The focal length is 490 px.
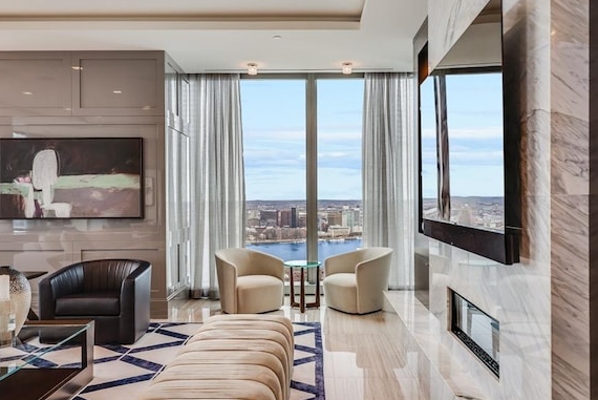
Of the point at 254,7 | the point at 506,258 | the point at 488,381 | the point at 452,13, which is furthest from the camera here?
the point at 254,7

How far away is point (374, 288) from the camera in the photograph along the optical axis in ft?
17.2

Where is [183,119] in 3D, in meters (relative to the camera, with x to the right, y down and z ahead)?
(-1.39, -0.97, 5.94)

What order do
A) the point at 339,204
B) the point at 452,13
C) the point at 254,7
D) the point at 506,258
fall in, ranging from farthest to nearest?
the point at 339,204 → the point at 254,7 → the point at 452,13 → the point at 506,258

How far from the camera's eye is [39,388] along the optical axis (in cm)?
274

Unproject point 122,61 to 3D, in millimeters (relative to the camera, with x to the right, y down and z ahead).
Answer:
(-1867, -1464, 5225)

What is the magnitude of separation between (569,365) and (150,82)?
469 centimetres

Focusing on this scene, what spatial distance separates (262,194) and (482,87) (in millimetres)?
4250

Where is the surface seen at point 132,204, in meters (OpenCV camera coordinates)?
(-1.74, 0.04, 5.18)

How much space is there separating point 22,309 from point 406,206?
4.36 meters

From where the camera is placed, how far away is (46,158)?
5.19 meters

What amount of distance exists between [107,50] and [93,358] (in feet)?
10.4

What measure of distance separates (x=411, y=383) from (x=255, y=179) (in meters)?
3.59

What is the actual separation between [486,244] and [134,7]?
378 cm

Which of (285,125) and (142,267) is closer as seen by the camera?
(142,267)

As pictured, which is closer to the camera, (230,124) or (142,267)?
(142,267)

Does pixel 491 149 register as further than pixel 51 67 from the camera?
No

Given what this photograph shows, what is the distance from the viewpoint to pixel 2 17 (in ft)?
15.3

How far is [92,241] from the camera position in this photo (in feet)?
17.1

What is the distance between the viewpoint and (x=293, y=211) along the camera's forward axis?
6.29 m

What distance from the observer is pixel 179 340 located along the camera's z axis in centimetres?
435

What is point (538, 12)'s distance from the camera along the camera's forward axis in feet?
5.98

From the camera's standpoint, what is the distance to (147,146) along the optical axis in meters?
5.23
